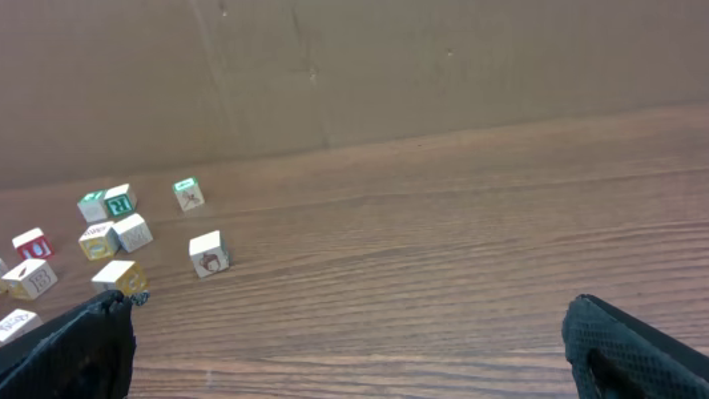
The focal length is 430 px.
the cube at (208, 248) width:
34 mm.
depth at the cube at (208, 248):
418 mm.
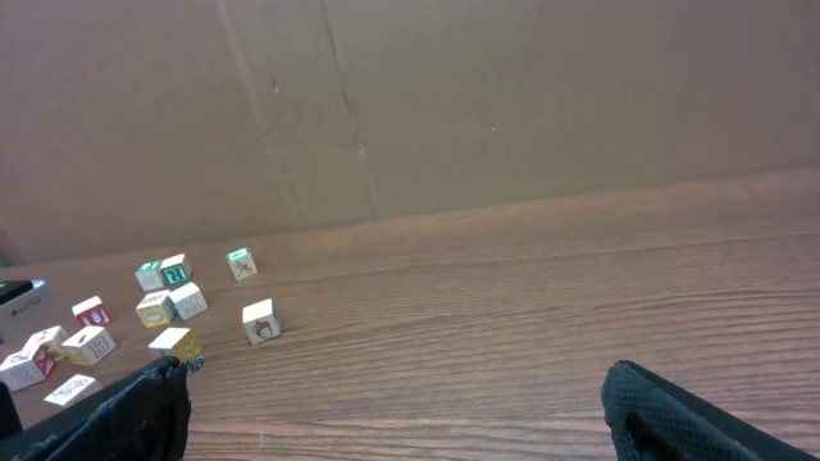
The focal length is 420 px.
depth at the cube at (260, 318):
417 mm.
